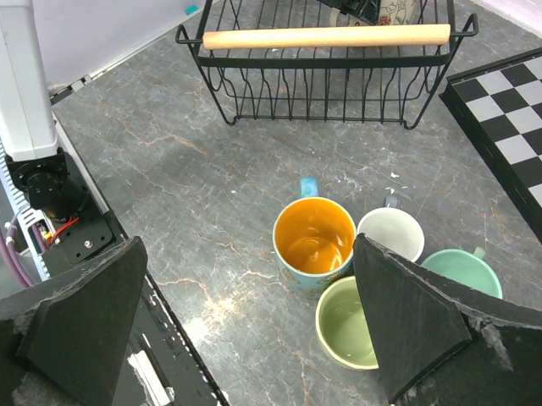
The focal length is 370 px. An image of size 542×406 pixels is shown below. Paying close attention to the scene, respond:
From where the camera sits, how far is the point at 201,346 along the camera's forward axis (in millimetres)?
443

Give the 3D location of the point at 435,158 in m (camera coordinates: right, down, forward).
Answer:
(0.230, -0.062, 0.524)

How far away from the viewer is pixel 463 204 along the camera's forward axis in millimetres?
491

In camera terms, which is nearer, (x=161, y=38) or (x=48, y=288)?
(x=48, y=288)

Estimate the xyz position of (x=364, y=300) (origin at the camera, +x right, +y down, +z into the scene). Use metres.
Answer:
(0.035, 0.036, 0.138)

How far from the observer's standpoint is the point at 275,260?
482 mm

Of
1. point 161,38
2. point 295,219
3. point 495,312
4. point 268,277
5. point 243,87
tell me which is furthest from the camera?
point 161,38

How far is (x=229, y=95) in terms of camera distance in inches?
22.73

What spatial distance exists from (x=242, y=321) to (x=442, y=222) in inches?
11.24

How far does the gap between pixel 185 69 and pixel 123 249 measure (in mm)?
598

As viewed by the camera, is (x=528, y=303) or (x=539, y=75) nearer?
(x=528, y=303)

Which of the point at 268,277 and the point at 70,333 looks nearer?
the point at 70,333

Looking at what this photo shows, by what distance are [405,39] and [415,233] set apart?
196 mm

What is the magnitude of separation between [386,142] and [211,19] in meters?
0.424

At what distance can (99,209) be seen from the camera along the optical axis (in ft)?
1.749

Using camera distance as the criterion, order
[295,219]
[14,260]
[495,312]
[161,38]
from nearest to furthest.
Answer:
1. [495,312]
2. [295,219]
3. [14,260]
4. [161,38]

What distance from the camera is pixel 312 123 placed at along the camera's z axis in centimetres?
57.2

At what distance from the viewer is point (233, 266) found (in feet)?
1.588

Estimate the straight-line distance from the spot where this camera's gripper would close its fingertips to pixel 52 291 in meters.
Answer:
0.077

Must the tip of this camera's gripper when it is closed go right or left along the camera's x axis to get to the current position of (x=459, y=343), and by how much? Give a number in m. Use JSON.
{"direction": "right", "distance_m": 0.047}

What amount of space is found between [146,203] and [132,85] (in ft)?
0.822

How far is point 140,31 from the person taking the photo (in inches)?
29.51

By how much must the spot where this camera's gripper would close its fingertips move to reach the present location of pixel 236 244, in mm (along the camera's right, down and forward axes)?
(-38, 40, 347)

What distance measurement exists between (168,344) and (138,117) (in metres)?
0.378

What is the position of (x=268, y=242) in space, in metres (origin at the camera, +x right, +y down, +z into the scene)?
(-0.003, 0.053, 0.494)

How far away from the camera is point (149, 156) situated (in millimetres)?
576

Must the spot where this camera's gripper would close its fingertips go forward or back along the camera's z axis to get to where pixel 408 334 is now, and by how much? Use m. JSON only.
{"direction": "back", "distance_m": 0.050}
